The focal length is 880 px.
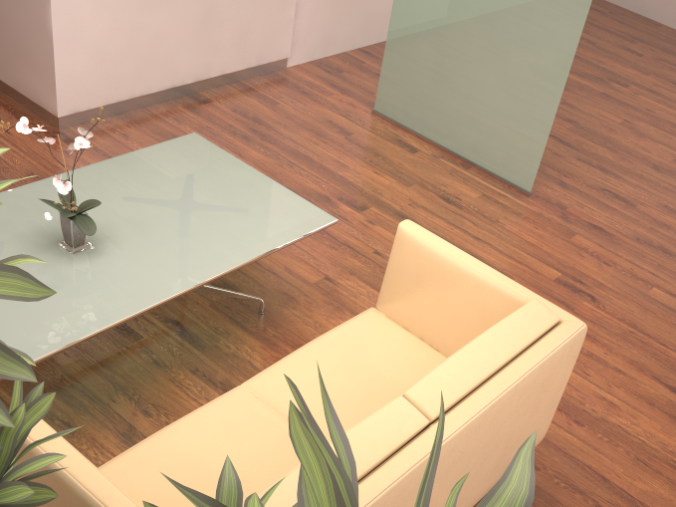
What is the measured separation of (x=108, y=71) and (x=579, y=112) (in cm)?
354

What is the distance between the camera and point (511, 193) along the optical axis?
559 centimetres

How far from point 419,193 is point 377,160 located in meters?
0.42

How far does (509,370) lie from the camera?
112 inches

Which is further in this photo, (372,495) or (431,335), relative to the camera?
(431,335)

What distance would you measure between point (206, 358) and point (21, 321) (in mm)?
982

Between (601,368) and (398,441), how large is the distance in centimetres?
209

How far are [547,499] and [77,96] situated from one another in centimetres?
355

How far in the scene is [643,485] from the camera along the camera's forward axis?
3.60m

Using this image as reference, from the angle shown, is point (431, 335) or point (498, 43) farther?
point (498, 43)

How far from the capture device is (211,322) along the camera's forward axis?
4.09m

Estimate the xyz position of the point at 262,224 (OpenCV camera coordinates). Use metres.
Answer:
(-0.32, -0.12, 3.80)

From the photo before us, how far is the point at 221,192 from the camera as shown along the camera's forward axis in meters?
3.97

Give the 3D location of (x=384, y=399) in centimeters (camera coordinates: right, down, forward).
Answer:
(17, 54, 321)

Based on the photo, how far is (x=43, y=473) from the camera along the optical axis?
5.79ft

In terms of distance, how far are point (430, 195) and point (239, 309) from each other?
1.70 metres

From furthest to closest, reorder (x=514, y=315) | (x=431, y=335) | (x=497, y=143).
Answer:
(x=497, y=143) → (x=431, y=335) → (x=514, y=315)

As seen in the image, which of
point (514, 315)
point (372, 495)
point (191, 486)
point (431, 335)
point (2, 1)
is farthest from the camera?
point (2, 1)

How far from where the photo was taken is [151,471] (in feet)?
9.07

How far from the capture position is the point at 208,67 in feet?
19.7

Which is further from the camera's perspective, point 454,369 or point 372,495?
point 454,369

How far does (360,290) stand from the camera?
448cm

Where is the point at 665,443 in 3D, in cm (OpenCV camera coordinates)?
(149, 86, 384)
